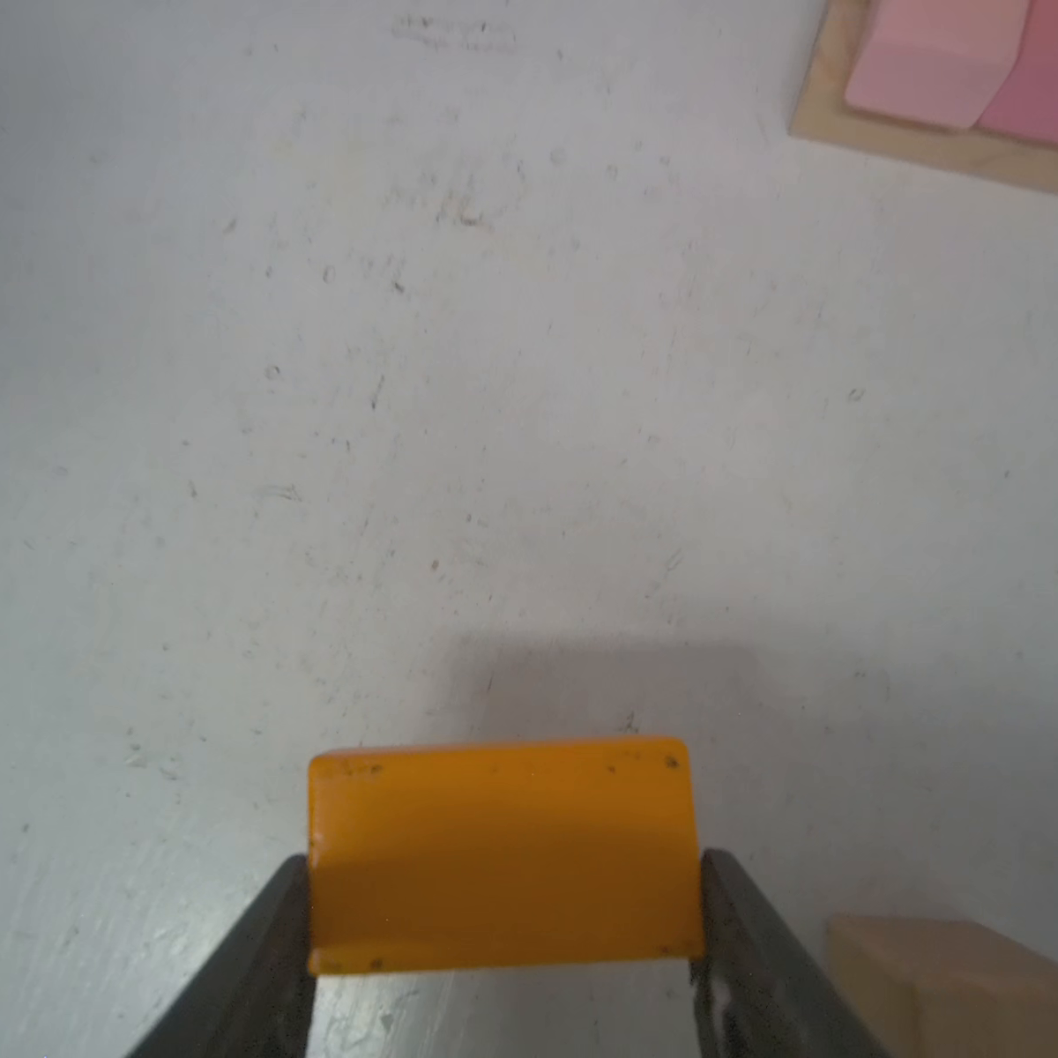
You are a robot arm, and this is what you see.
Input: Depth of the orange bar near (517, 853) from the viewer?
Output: 8.5 cm
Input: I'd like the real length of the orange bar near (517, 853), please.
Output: 5.7 cm
